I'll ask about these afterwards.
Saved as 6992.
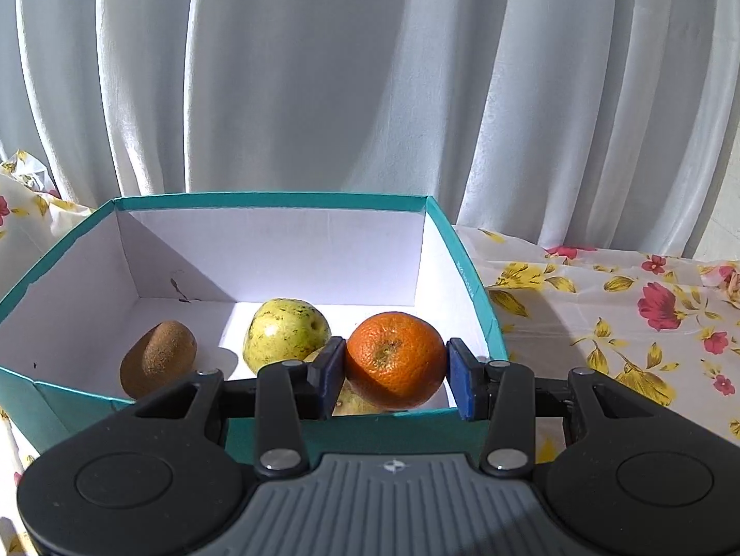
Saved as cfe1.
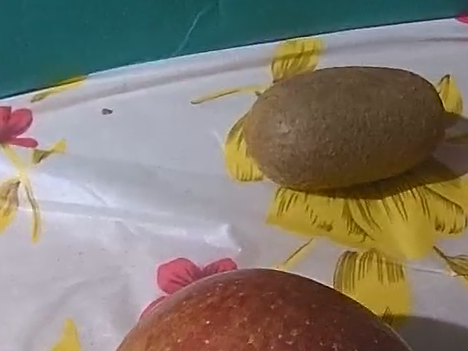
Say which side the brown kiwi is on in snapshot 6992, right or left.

left

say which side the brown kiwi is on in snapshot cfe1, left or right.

right

